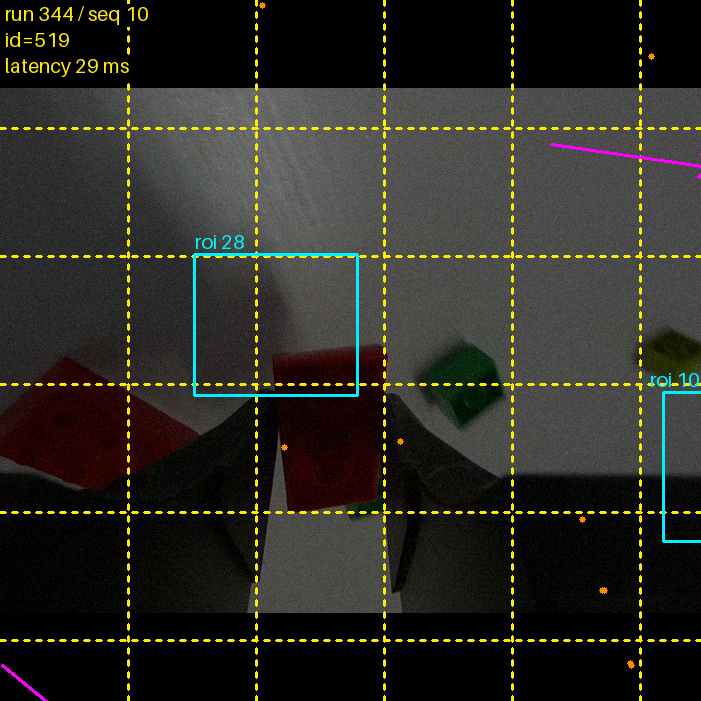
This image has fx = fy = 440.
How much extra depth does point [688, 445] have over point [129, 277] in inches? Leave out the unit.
13.6
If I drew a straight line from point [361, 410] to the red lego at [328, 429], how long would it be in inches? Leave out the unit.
0.5
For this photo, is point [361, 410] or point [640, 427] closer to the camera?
point [361, 410]
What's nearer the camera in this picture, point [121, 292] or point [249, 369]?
point [121, 292]
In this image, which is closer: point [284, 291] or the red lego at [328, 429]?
red lego at [328, 429]
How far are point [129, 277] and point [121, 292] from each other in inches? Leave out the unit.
0.2
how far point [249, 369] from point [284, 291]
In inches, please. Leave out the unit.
1.5
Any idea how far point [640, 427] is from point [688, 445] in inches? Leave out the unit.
5.6
